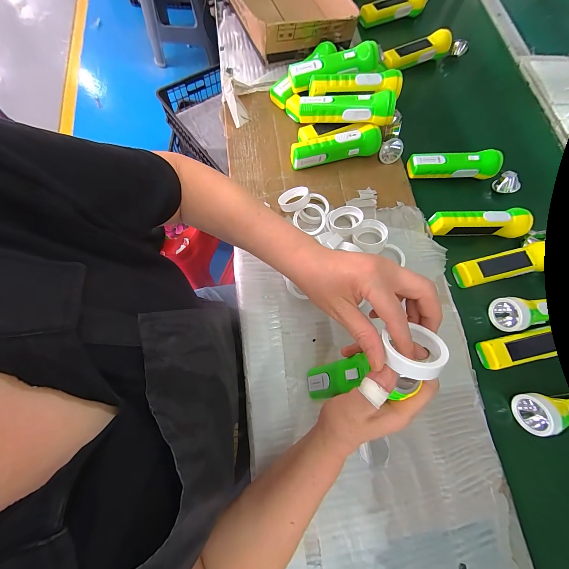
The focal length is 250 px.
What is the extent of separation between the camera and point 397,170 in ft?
1.55

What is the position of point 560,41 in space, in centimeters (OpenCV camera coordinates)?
(63.4, -55.8, 58.1)

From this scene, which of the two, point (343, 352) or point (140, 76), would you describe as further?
point (140, 76)

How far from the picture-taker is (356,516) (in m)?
0.32

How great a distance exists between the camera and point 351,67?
0.44 m

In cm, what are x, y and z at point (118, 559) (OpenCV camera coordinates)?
(-9.0, 14.9, 13.7)

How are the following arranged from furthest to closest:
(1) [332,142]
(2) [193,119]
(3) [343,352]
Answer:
(2) [193,119] > (1) [332,142] > (3) [343,352]

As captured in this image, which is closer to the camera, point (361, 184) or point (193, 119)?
point (361, 184)

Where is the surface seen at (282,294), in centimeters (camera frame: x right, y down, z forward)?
(-0.3, 1.6, 38.6)

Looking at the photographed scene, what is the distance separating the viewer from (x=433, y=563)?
0.30 metres

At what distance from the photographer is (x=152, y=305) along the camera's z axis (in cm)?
21.0

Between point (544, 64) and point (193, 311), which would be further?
point (544, 64)

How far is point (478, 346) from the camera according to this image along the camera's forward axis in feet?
1.24

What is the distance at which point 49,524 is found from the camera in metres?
0.11

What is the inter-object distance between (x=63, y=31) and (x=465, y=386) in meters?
2.07

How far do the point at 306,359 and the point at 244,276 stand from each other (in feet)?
0.52

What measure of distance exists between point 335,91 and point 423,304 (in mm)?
409

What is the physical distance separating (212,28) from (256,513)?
1791 millimetres

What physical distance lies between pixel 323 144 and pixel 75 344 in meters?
0.44

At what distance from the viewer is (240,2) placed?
1.563 ft

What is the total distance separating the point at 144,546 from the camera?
0.14m

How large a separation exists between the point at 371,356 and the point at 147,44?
192.4 centimetres

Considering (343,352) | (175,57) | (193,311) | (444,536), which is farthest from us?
(175,57)
